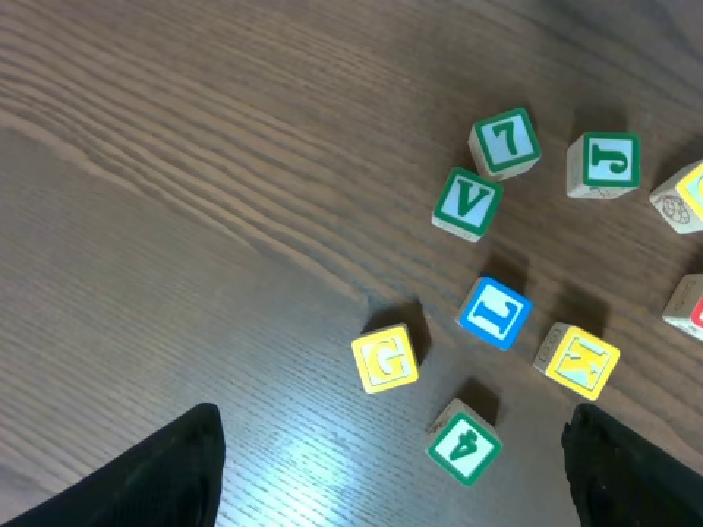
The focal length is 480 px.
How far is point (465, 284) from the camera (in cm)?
28.5
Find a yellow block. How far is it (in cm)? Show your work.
Pixel: (384, 357)
Opposite edges: (357, 367), (412, 351)
Apparent span = sqrt((412 - 357)^2 + (367 - 351)^2) = 57 px
Actual span: about 3.1 cm
Distance from the camera = focal length * actual span / apparent span = 480 * 3.1 / 57 = 26.1 cm
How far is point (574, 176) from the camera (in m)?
0.268
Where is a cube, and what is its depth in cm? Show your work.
Pixel: (501, 139)
Opposite edges: (474, 156), (535, 135)
Apparent span = sqrt((535 - 474)^2 + (156 - 135)^2) = 65 px
Actual span: about 3.4 cm
Distance from the camera = focal length * actual span / apparent span = 480 * 3.4 / 65 = 25.1 cm
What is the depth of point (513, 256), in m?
0.284
